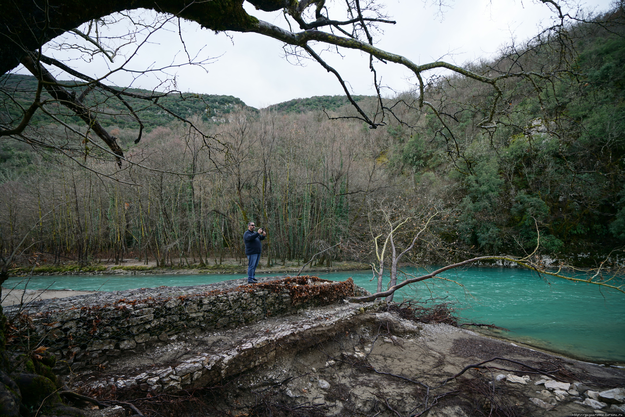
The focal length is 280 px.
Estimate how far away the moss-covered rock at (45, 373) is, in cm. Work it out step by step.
Opposite edges: (34, 365), (56, 377)
True size ≈ 22.8 cm
Apparent size = √((56 - 34)² + (377 - 365)²) = 25 px
Depth = focal length · true size / apparent size = 280 · 22.8 / 25 = 255.4 cm
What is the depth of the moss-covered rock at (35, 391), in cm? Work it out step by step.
Opposite edges: (18, 386), (56, 386)
True size ≈ 30.0 cm
Apparent size = 56 - 18 = 38 px
Depth = focal length · true size / apparent size = 280 · 30.0 / 38 = 221.1 cm
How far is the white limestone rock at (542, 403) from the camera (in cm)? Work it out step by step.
Opposite edges: (529, 398), (550, 408)
True size ≈ 34.8 cm
Apparent size = √((550 - 529)² + (408 - 398)²) = 23 px
Depth = focal length · true size / apparent size = 280 · 34.8 / 23 = 423.7 cm
